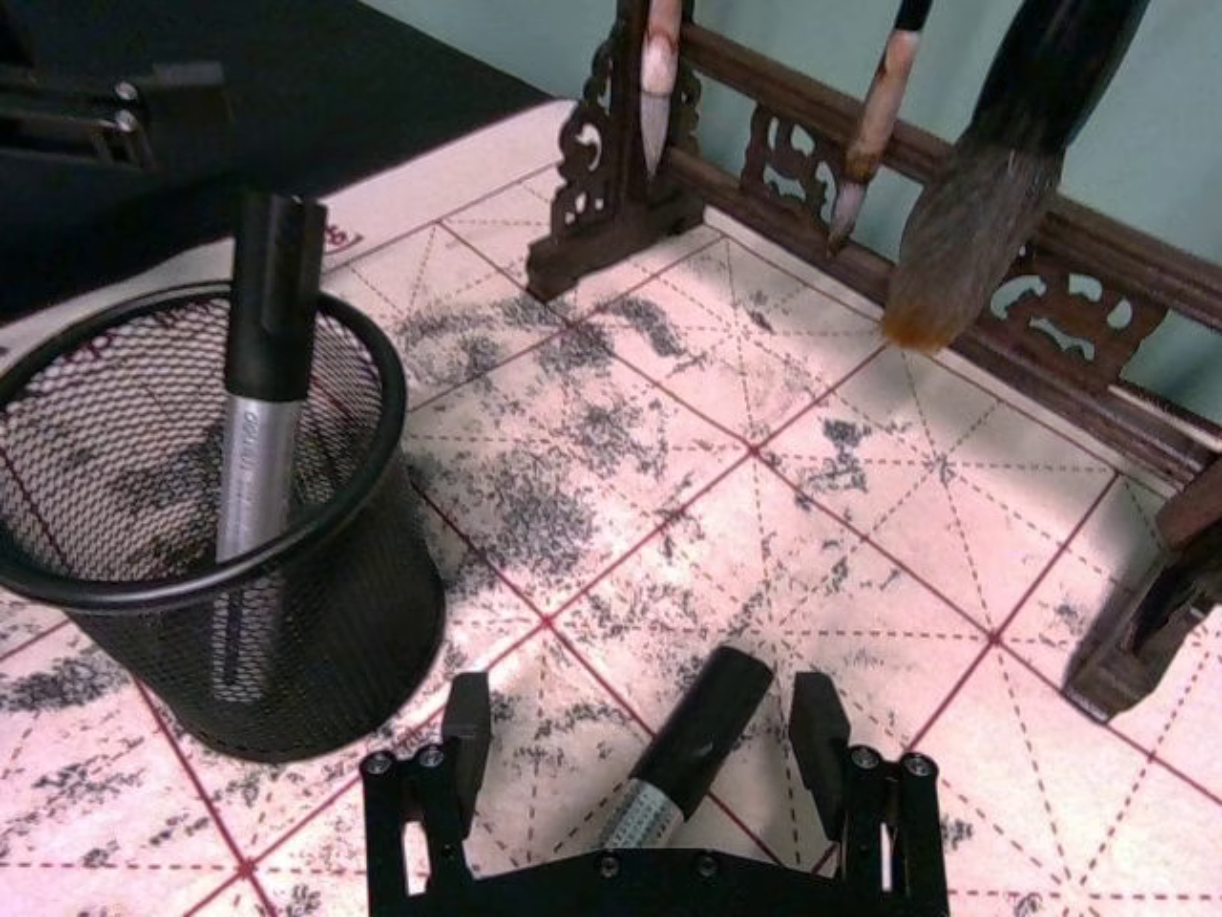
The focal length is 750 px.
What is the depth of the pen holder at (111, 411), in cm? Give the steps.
Physical span ~ 12.2 cm
Opposite edges: (167, 290), (252, 758)
Span in pixels = sqrt((252 - 167)**2 + (758 - 290)**2) = 476 px
Depth = focal length * physical span / span in pixels = 750 * 12.2 / 476 = 19.2 cm
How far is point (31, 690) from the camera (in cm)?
21.3
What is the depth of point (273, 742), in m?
0.19
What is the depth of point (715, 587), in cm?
24.2
